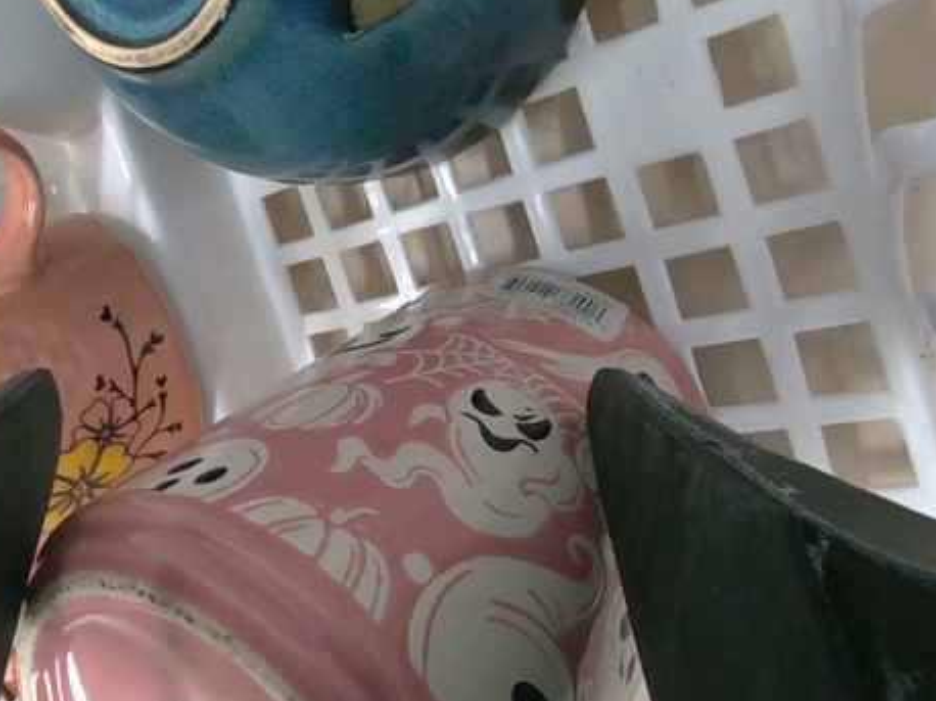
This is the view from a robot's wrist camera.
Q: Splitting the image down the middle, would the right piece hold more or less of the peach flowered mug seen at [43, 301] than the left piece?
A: less
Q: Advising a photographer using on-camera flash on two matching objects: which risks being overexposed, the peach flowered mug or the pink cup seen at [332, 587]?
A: the pink cup
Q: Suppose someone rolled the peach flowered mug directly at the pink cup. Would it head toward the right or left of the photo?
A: right
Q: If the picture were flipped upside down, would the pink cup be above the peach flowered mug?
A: yes
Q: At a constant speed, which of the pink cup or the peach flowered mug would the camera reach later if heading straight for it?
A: the peach flowered mug
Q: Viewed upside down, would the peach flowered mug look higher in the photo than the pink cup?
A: no
